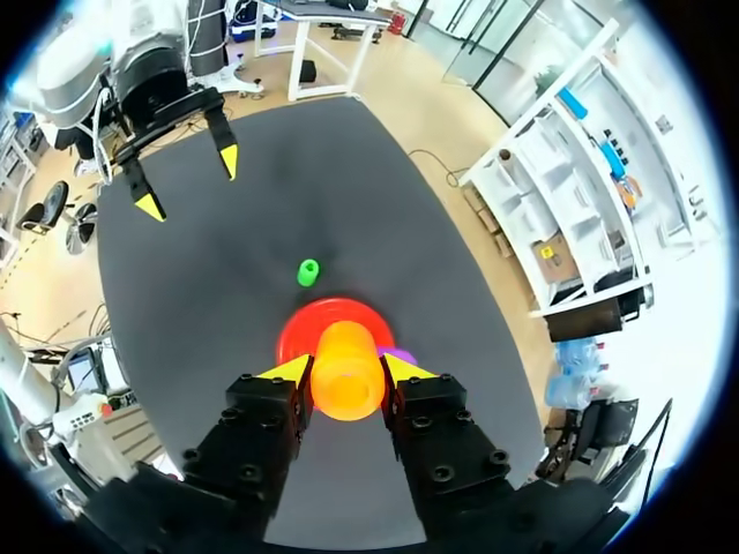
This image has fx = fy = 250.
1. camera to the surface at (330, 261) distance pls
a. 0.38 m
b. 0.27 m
a.
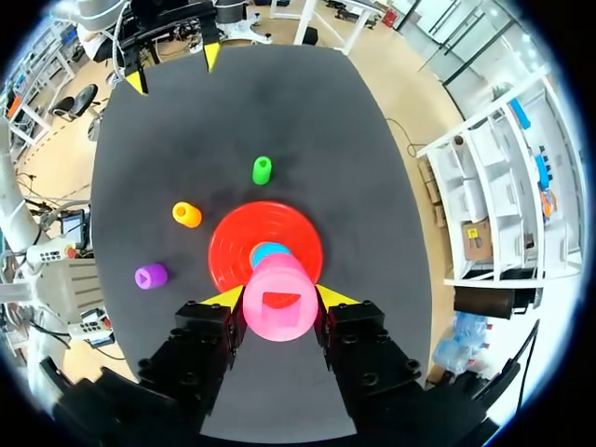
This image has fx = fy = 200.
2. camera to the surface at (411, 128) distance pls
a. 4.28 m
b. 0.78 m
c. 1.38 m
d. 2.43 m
c.
